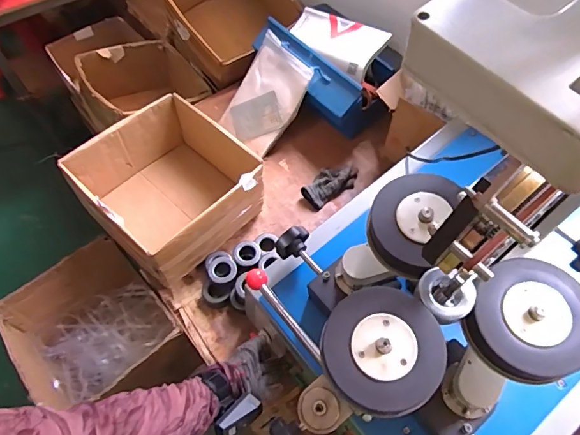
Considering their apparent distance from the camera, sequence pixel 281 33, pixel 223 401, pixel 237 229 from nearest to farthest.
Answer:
pixel 223 401, pixel 237 229, pixel 281 33

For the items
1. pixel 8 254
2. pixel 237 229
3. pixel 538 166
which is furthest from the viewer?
pixel 8 254

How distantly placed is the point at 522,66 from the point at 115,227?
2.525ft

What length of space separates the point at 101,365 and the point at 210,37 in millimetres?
1090

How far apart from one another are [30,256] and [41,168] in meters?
0.390

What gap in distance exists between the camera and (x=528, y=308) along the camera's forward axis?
464 millimetres

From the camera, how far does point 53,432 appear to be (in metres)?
0.352

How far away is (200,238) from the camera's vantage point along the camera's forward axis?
859 millimetres

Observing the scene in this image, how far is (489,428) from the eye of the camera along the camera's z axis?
605mm

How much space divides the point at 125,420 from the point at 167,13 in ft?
4.477

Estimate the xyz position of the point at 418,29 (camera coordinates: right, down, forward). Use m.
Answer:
(0.065, -0.094, 0.209)

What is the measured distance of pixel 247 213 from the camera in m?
0.959

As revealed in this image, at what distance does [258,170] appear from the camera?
894mm

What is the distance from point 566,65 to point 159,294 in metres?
0.873

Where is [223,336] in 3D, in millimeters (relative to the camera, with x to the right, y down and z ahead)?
(-139, 249, 872)

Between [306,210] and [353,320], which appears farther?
[306,210]

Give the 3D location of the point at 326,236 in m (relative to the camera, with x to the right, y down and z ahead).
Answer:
(0.068, 0.036, 0.774)

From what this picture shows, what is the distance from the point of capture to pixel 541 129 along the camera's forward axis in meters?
0.179

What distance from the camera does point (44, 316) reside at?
1.011 meters

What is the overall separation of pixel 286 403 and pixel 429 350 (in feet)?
1.438

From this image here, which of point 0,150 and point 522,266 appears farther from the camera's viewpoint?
point 0,150

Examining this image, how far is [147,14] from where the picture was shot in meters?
1.518

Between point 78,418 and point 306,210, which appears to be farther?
point 306,210
